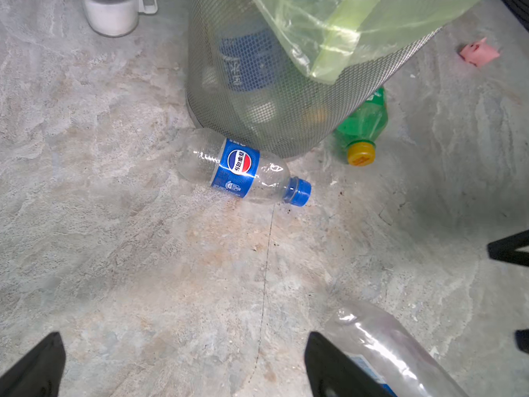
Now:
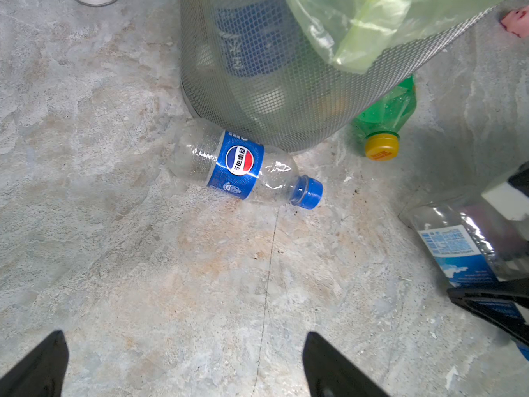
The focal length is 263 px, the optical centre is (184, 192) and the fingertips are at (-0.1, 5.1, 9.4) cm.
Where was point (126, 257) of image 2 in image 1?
[140, 248]
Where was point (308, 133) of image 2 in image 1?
[297, 142]
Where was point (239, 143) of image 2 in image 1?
[238, 148]
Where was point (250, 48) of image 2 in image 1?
[247, 68]
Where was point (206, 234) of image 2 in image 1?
[210, 229]
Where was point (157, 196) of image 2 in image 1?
[167, 195]
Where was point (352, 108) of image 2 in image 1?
[331, 117]
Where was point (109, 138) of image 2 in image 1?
[124, 146]
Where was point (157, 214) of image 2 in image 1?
[167, 211]
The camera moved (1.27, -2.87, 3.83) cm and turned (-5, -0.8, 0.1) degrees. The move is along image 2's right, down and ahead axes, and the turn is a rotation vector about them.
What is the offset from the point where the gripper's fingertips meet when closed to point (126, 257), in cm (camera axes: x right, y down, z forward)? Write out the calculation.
Same point in image 1: (140, 248)
Lens distortion: small
Corrected for the turn = (140, 248) rotated by (5, 0.8, -0.1) degrees = (144, 224)
Parallax in y = 224 - 257 = -33 px
Pixels from centre = 224 - 192 = 32 px
Depth = (focal length * move down - pixels from centre * move ahead) / parallax = (263 * (-2.87) - 32 * 3.83) / (-33) = (-754.81 - 122.56) / (-33) = -877.37 / (-33) = 26.6 cm
Right of the camera ≈ -5.8 cm
Down from the camera ≈ 6.2 cm
From the fingertips = (right, down, depth) - fingertips = (-5.8, 6.2, 26.6) - (-0.1, 5.1, 9.4) = (-5.7, 1.1, 17.2) cm
If I closed now, would that point be between the fingertips? no
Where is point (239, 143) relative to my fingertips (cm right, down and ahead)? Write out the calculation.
Same point in image 1: (238, 148)
Lens distortion: small
Corrected for the turn = (238, 148) rotated by (5, 0.8, -0.1) degrees = (243, 124)
Parallax in y = 124 - 143 = -19 px
Pixels from centre = 124 - 192 = -68 px
Depth = (focal length * move down - pixels from centre * move ahead) / parallax = (263 * (-2.87) - (-68) * 3.83) / (-19) = (-754.81 - (-260.44)) / (-19) = -494.37 / (-19) = 26.0 cm
Right of the camera ≈ 5.4 cm
Down from the camera ≈ -4.5 cm
From the fingertips = (right, down, depth) - fingertips = (5.4, -4.5, 26.0) - (-0.1, 5.1, 9.4) = (5.5, -9.6, 16.6) cm
If I closed now, would that point be between the fingertips? no
